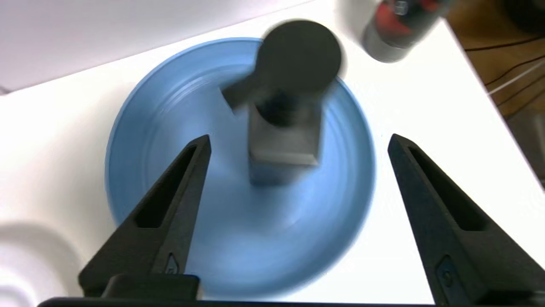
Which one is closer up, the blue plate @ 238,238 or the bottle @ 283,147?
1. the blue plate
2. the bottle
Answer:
2. the bottle
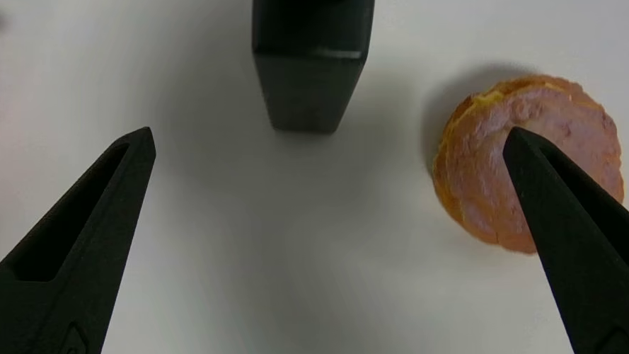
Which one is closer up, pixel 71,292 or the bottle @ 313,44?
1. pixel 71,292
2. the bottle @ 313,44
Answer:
1. pixel 71,292
